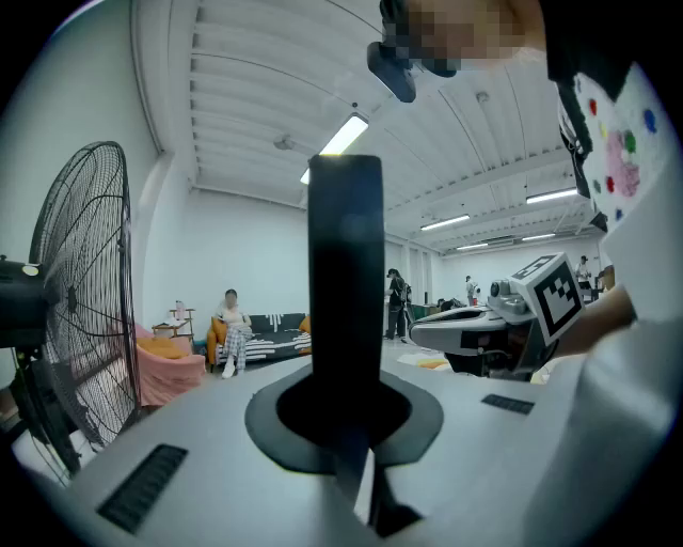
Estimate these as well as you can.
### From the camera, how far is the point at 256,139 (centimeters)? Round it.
That's 154cm.

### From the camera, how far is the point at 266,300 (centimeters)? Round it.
That's 264cm.

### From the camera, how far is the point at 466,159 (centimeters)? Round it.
That's 166cm.

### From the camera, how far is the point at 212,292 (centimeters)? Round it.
That's 215cm.

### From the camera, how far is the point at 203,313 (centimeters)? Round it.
That's 202cm.

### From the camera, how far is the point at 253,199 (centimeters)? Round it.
That's 263cm.

